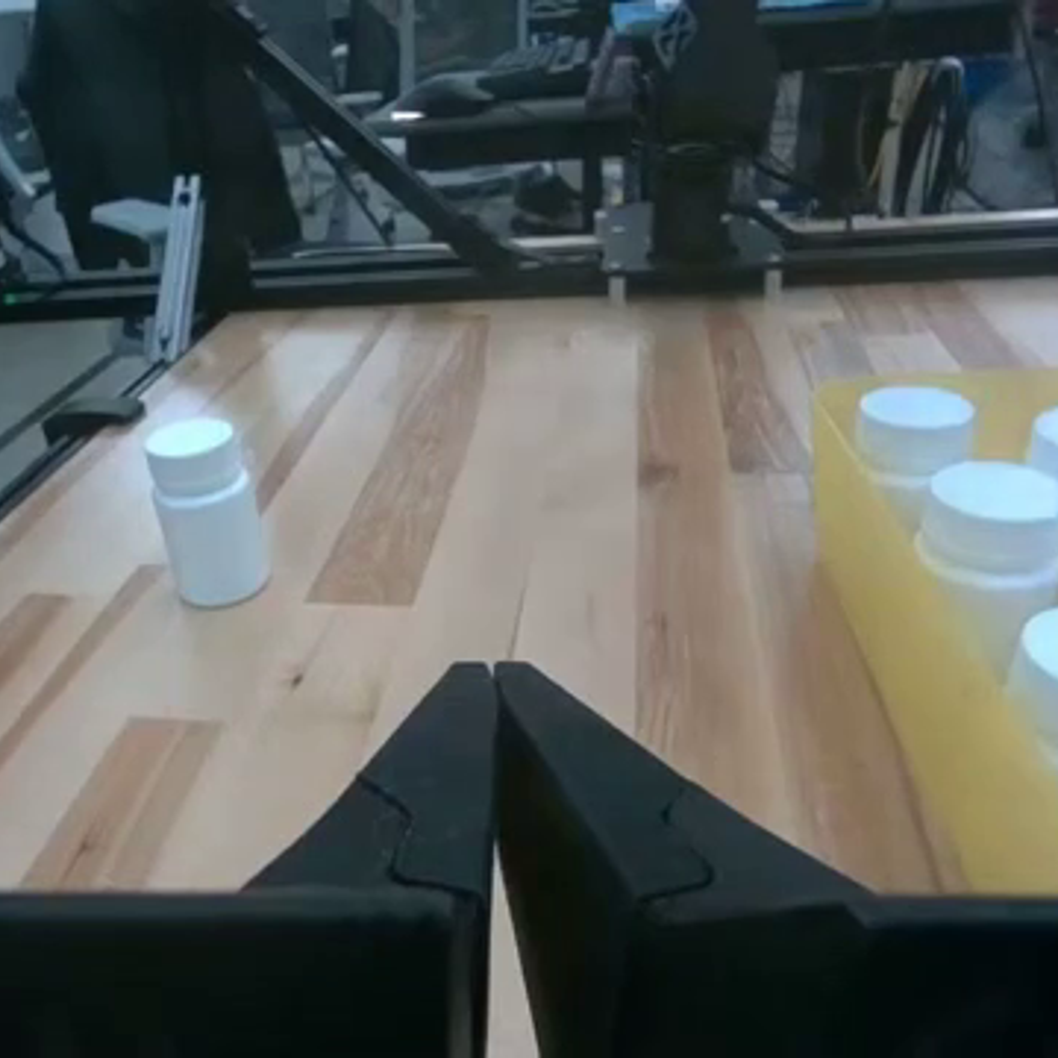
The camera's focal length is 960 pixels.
object width the bottle located at (198, 468) (inches): 1.5
the bottle located at (198, 468) maximum length (inches): 3.0
the bottle located at (198, 468) depth (inches): 14.5
